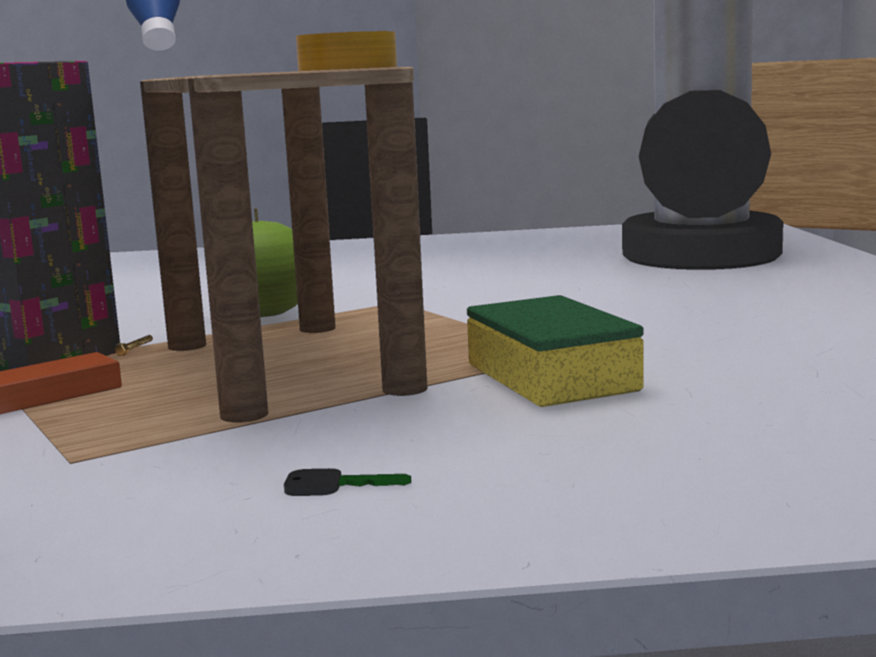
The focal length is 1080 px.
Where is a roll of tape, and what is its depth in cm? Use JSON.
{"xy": [346, 50], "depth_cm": 56.7}
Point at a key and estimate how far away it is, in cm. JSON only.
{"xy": [334, 481], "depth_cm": 47.3}
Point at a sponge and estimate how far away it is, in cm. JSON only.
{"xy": [556, 349], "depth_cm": 56.7}
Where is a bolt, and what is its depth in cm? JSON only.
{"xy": [132, 345], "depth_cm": 72.8}
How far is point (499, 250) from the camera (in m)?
1.076
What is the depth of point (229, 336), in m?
0.558
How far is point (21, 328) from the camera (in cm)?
66.7
